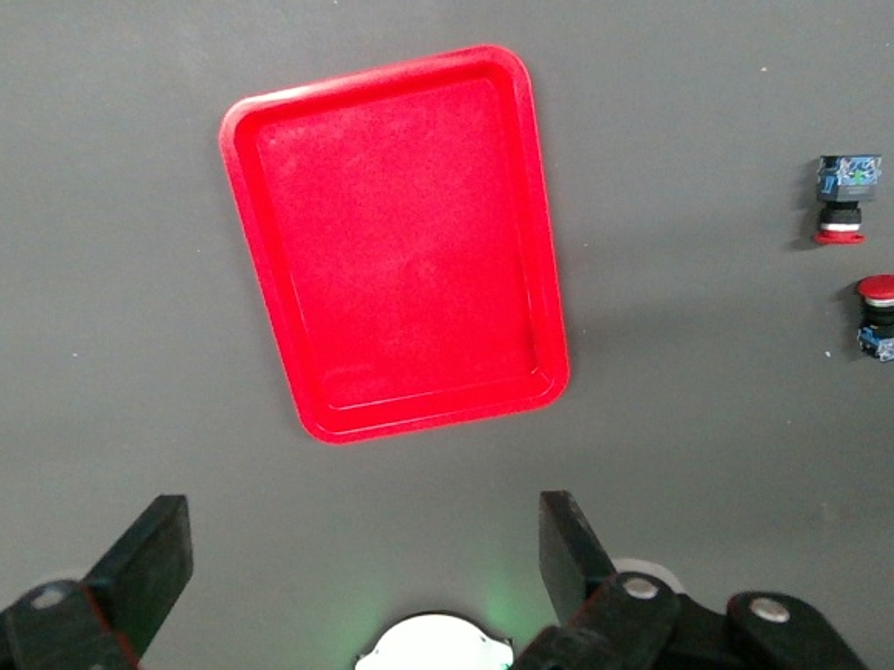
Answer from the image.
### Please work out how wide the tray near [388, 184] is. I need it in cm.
26.7 centimeters

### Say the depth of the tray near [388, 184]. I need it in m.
0.541 meters

